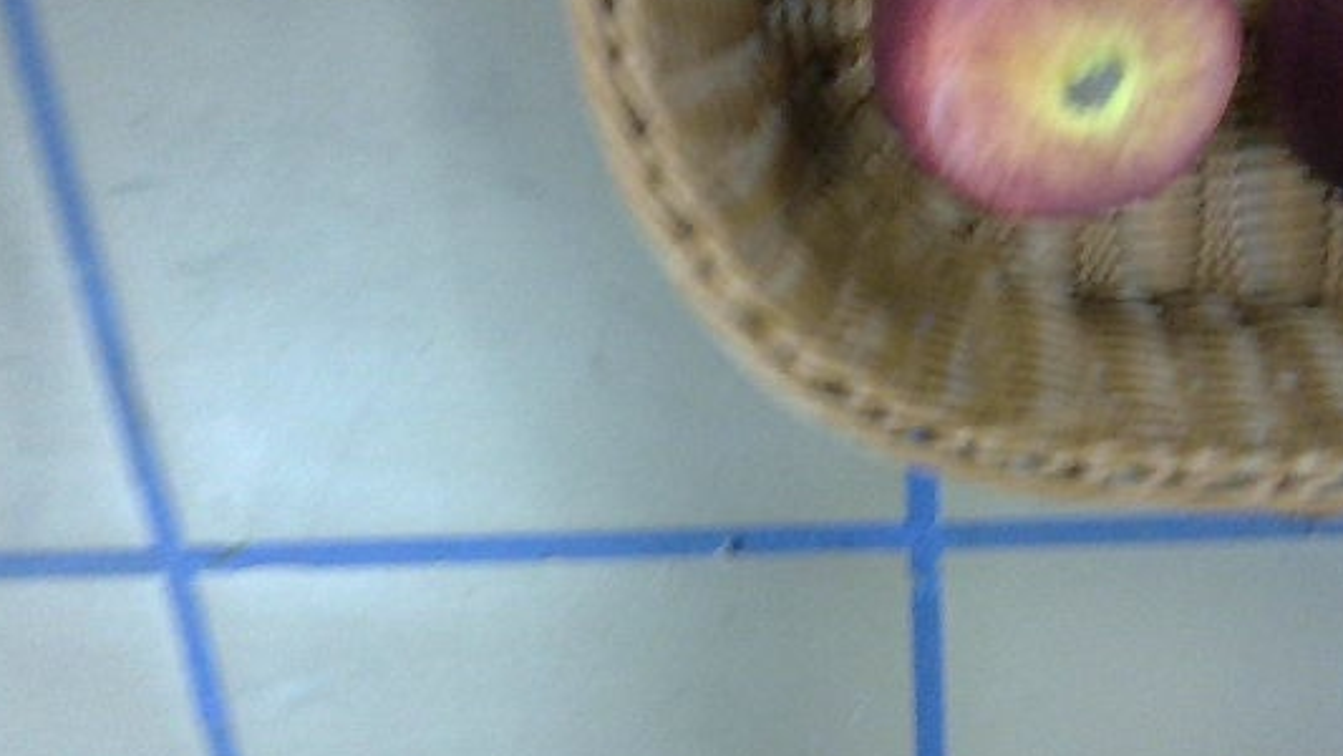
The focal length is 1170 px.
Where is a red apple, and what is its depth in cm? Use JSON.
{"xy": [1057, 31], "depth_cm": 23.6}
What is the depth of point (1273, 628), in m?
0.365
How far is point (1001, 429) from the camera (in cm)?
27.1
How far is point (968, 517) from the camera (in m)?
0.356
